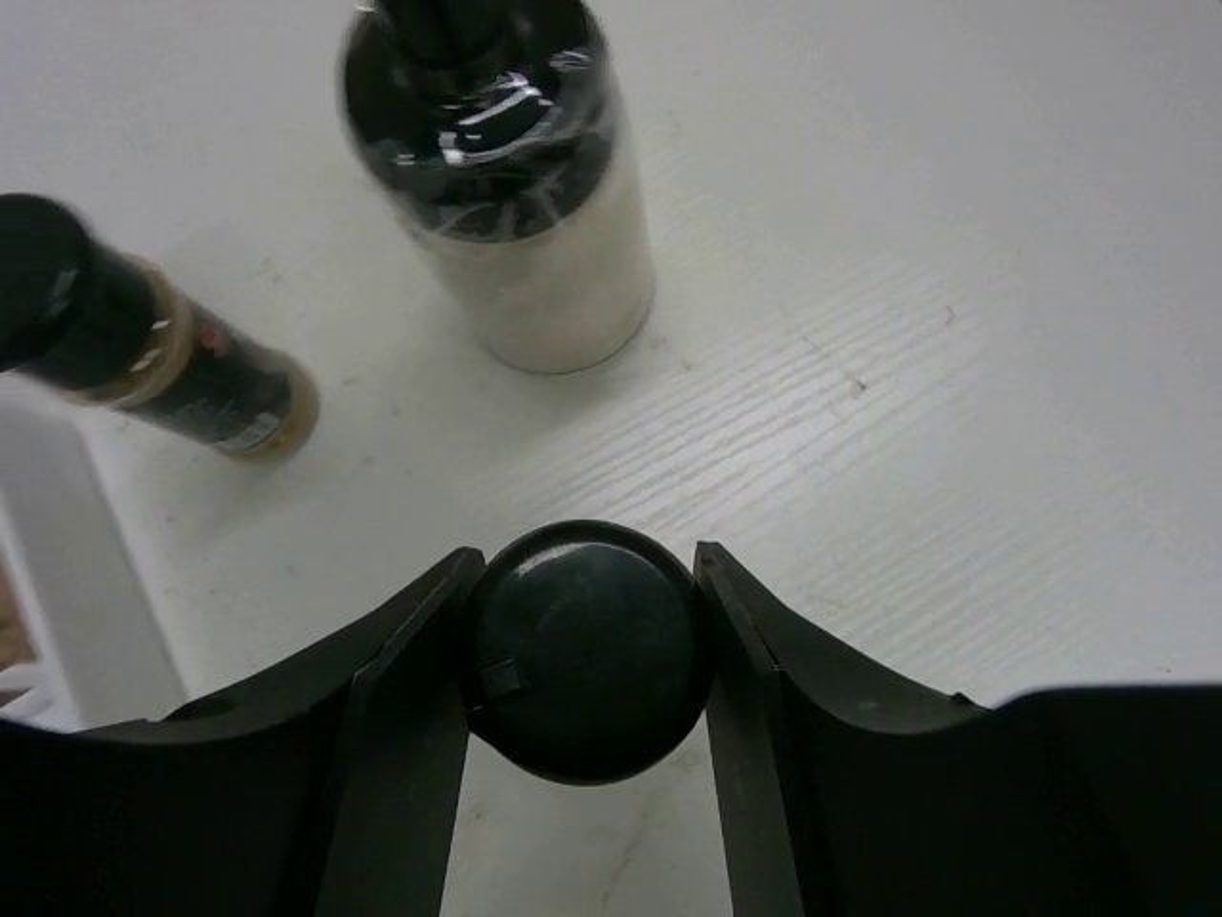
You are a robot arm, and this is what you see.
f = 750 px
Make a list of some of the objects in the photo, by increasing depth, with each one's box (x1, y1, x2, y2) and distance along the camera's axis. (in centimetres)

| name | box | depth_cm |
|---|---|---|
| white bottle | [344, 0, 655, 373] | 14.6 |
| small spice jar | [0, 195, 319, 460] | 16.3 |
| white box | [0, 395, 185, 732] | 22.0 |

